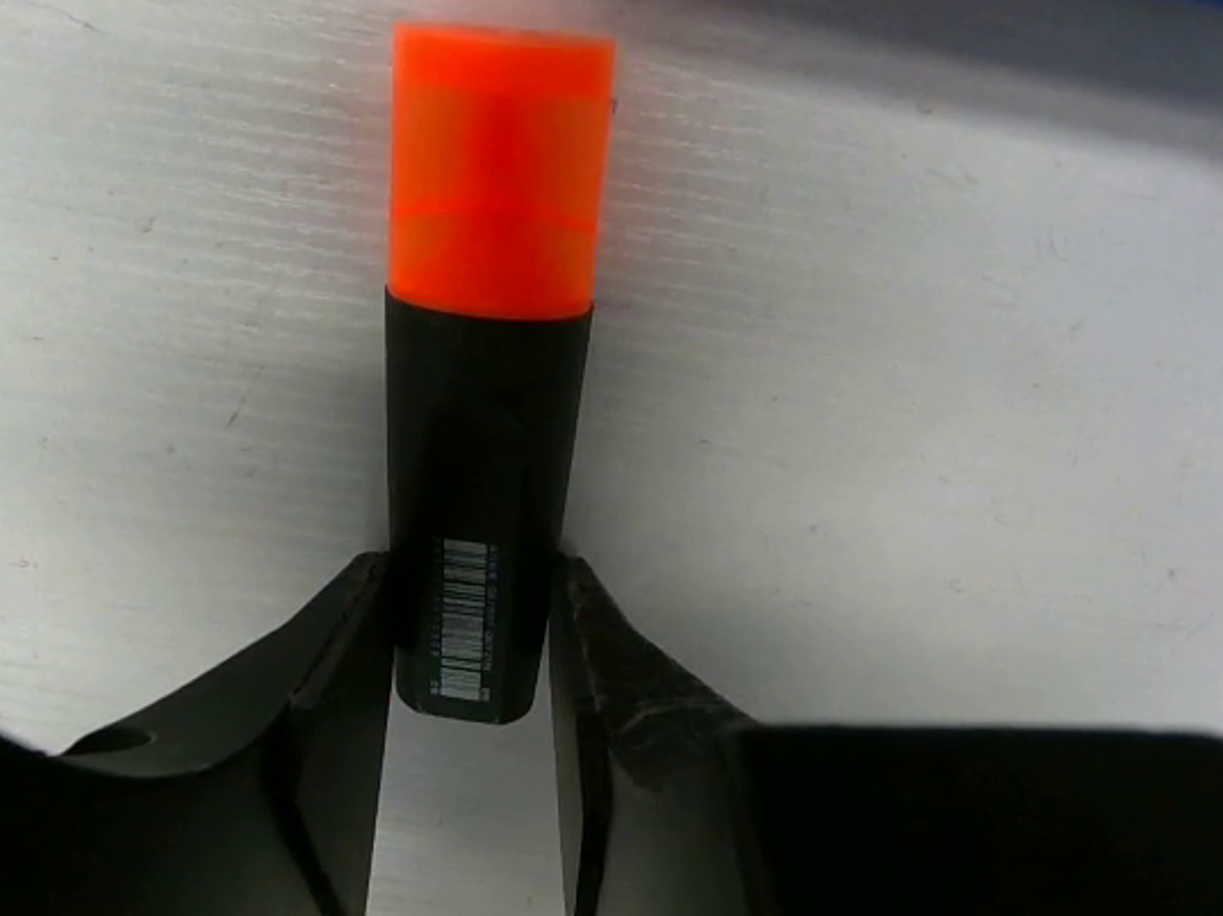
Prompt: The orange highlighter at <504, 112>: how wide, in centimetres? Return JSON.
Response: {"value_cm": 2.6}

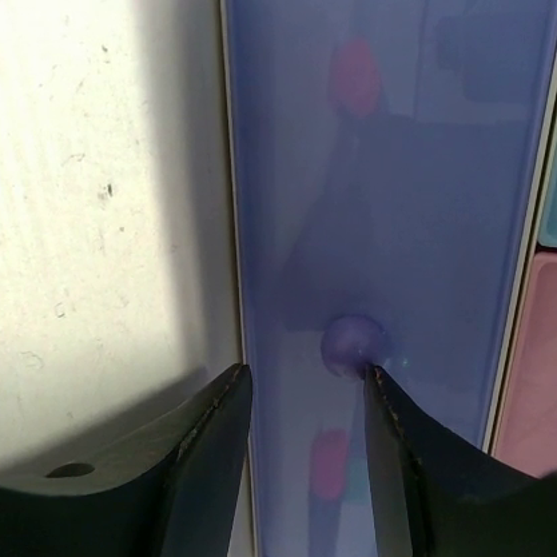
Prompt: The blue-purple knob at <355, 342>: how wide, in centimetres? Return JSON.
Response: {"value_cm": 1.8}

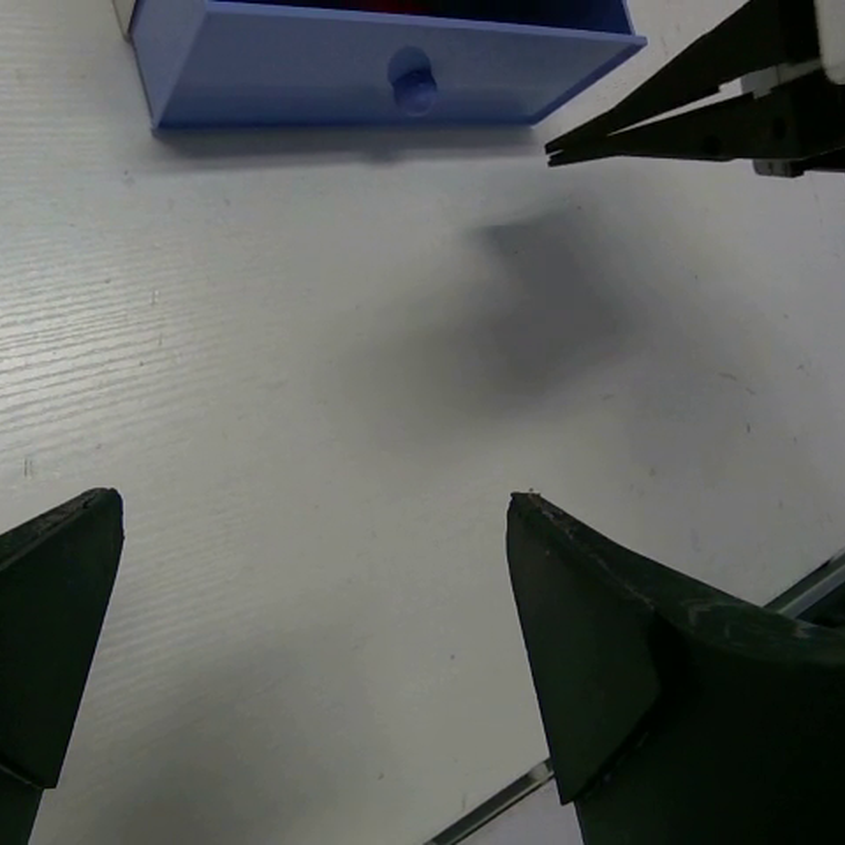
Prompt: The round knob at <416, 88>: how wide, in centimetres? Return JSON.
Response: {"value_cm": 1.9}

